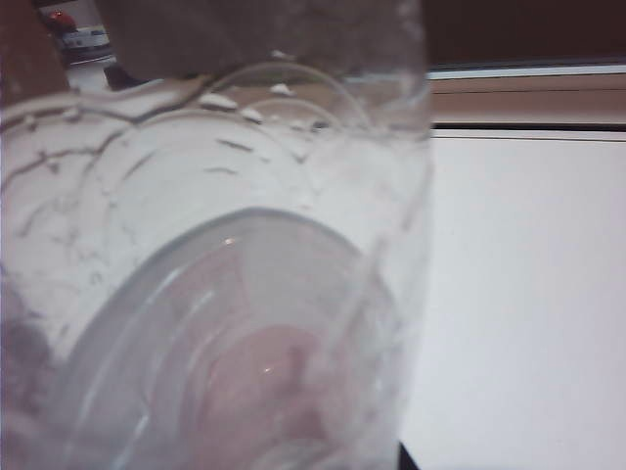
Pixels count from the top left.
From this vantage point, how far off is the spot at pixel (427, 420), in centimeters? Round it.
19 cm

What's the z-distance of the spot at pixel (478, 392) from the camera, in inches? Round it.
8 in

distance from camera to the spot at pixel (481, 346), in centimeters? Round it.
22 cm

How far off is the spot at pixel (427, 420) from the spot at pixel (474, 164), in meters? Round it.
0.23 m

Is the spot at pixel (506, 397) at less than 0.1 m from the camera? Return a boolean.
false

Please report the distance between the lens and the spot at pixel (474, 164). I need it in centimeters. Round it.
36 cm

